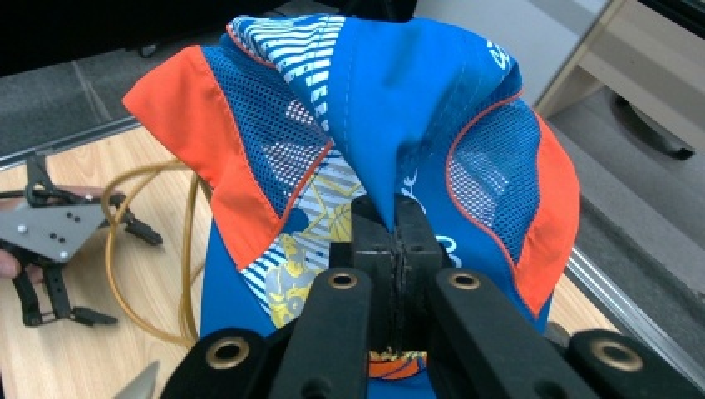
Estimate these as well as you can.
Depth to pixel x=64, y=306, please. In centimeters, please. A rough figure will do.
About 35 centimeters.
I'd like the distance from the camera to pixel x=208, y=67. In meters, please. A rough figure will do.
Its depth is about 0.15 meters.
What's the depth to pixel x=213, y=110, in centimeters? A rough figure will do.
The camera is 15 centimeters from pixel x=213, y=110.
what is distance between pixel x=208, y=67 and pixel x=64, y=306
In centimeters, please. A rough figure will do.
The distance is about 33 centimeters.
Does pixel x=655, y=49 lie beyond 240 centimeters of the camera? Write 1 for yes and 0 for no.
0
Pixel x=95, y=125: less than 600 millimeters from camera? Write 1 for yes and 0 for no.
0
